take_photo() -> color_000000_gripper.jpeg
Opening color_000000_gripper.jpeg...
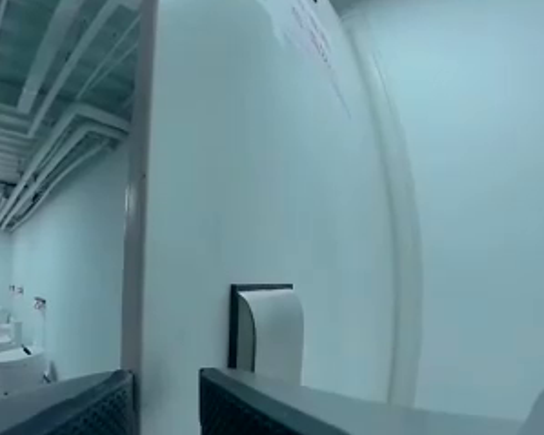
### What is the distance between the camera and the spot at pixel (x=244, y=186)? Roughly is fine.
I'd estimate 0.15 m.

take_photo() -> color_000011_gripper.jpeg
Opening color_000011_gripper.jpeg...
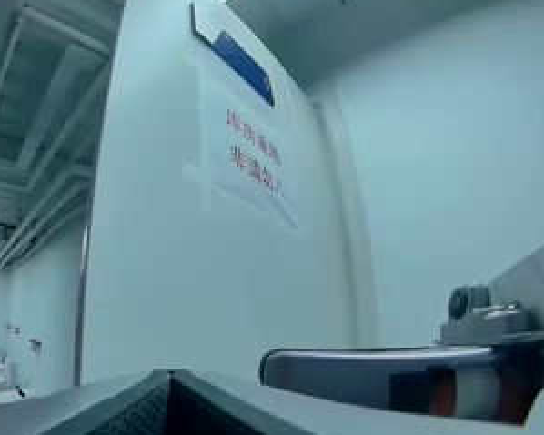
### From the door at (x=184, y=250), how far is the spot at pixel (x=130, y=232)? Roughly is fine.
Approximately 0.08 m.

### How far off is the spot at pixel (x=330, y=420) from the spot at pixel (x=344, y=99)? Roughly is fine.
Looks like 1.20 m.

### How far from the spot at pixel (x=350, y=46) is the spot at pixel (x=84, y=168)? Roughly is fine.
Just about 1.76 m.

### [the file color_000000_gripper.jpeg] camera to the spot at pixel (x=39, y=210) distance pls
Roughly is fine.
Depth: 2.60 m.

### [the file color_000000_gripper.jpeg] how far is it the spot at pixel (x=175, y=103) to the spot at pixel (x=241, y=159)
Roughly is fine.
Close to 0.05 m.

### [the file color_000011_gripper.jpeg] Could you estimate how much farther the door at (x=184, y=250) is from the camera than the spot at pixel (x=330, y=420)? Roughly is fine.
I'd say 0.23 m.

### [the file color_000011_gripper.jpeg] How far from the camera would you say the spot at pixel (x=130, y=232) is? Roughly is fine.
0.23 m.

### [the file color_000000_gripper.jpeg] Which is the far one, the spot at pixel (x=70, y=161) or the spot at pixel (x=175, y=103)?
The spot at pixel (x=70, y=161), by depth.

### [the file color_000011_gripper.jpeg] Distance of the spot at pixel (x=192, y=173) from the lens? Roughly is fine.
I'd estimate 0.34 m.

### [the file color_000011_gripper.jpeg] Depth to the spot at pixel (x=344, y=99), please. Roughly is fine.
1.12 m from the camera.

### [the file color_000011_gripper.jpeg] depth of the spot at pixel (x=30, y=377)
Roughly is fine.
Somewhere near 2.13 m.

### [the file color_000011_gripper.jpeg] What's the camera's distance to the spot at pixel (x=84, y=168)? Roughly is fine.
The camera is 1.61 m from the spot at pixel (x=84, y=168).

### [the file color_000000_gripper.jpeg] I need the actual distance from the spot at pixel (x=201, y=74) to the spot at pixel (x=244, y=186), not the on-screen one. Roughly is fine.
Best guess: 0.07 m.

